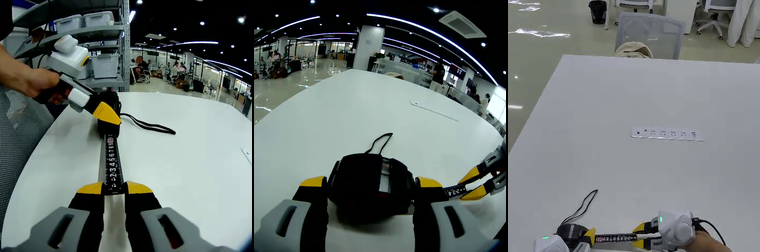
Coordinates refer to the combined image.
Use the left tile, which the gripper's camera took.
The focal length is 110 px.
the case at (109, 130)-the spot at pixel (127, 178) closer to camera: spot at pixel (127, 178)
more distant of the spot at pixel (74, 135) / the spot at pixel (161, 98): spot at pixel (161, 98)
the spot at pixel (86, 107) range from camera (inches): 7
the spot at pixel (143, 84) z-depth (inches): 164
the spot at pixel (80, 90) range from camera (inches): 7
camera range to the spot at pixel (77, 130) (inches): 10
